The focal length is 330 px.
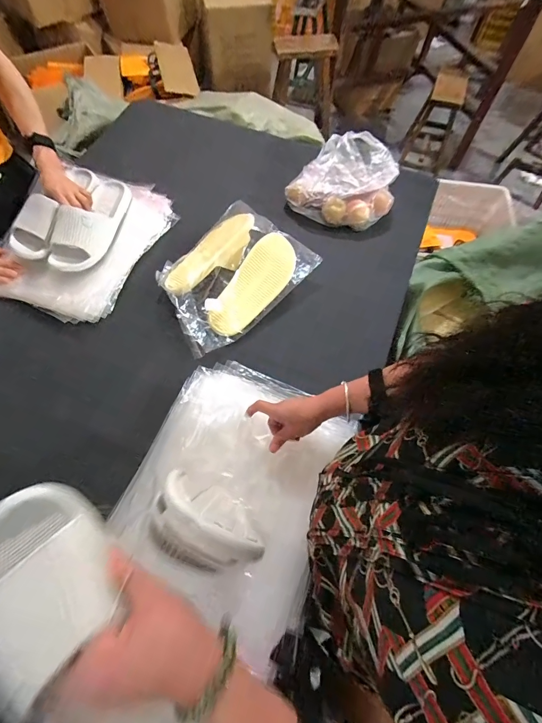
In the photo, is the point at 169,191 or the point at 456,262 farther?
the point at 169,191

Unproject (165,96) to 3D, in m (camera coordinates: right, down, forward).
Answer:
(-0.545, -1.360, 1.722)

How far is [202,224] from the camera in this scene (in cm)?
144.1

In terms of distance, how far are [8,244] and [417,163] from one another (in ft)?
7.040

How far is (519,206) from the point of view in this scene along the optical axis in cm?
216.3

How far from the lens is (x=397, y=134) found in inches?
82.42

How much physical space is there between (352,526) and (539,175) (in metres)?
2.565

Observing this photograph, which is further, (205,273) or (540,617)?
(205,273)

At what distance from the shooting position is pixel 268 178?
1.231m

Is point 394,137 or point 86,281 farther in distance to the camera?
point 394,137

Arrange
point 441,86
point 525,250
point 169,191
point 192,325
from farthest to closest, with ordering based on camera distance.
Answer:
point 441,86, point 169,191, point 525,250, point 192,325

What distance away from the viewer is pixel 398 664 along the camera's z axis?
20.5 centimetres

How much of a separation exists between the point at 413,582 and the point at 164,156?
4.882 feet

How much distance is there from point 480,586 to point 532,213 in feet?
8.196

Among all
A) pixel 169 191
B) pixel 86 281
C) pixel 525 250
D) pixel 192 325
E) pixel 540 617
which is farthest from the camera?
pixel 169 191

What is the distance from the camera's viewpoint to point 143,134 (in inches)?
47.75

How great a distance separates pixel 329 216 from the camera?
2.754 ft

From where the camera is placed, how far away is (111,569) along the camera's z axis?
0.269 m

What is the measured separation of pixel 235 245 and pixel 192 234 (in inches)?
28.49

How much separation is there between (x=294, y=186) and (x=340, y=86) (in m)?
1.667

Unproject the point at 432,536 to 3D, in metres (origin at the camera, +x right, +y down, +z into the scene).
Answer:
(0.108, 0.118, 0.218)

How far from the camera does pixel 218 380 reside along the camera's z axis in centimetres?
63.6

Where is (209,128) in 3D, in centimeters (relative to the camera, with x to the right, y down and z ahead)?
(-20.7, -77.9, 112.2)
